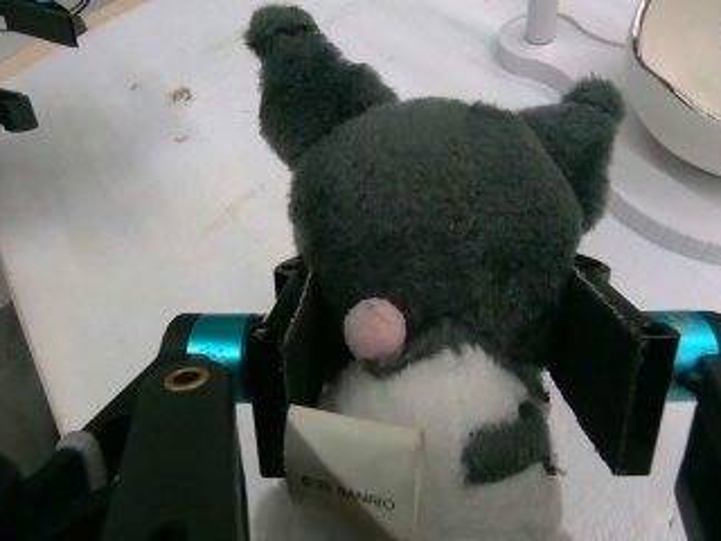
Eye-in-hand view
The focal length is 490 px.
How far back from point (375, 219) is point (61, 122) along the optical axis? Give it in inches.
about 13.4 inches

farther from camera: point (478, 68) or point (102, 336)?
point (478, 68)

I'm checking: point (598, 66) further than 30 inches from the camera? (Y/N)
N

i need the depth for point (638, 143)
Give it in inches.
about 10.6 inches

